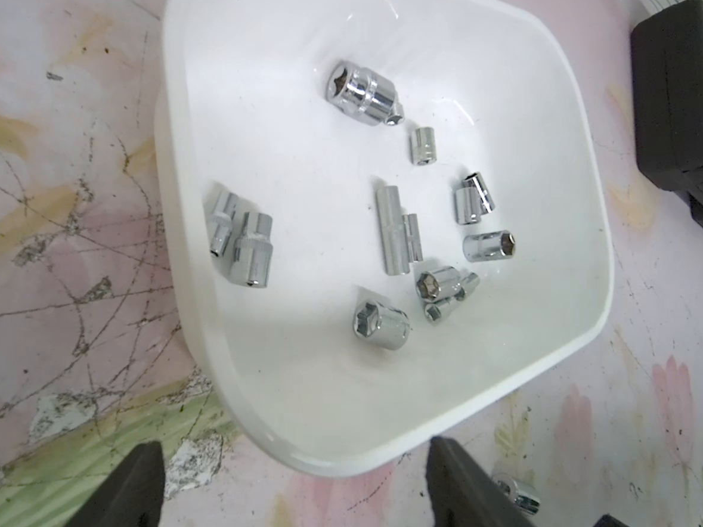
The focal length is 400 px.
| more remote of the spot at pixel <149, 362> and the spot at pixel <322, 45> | the spot at pixel <322, 45> |
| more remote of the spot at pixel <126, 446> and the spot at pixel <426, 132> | the spot at pixel <426, 132> |
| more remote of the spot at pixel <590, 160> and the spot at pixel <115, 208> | the spot at pixel <590, 160> |
